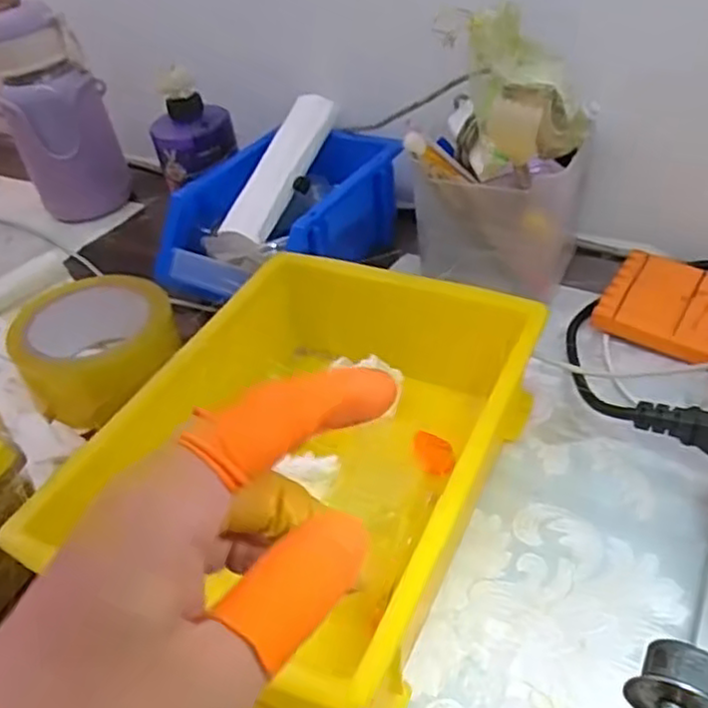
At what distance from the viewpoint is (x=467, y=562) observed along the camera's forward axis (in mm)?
352

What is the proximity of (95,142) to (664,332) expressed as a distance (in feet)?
1.674

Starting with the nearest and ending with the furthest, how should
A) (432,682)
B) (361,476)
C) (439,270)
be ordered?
(432,682), (361,476), (439,270)

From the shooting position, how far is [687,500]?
0.368 m

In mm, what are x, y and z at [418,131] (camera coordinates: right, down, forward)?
(39, -136, 433)

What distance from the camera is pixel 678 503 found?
0.367m

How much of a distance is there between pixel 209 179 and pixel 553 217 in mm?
257

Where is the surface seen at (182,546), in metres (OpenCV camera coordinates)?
(-0.037, 0.042, 0.155)

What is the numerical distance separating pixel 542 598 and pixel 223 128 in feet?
1.472

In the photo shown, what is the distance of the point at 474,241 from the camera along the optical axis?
0.502 meters

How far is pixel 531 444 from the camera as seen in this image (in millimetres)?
406

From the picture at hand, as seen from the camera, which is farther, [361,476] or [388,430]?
[388,430]

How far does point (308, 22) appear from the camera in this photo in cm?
61.7

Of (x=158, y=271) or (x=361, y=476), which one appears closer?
(x=361, y=476)

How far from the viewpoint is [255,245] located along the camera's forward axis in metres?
0.503

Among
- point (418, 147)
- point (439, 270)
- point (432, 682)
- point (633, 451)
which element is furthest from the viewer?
point (439, 270)

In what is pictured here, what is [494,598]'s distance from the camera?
339 millimetres

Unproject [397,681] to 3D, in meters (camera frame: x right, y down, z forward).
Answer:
(0.018, 0.136, 0.295)

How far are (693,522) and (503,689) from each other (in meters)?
0.131

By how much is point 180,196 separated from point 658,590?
402 mm

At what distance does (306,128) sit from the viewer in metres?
0.563

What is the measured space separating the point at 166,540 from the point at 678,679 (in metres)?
0.128
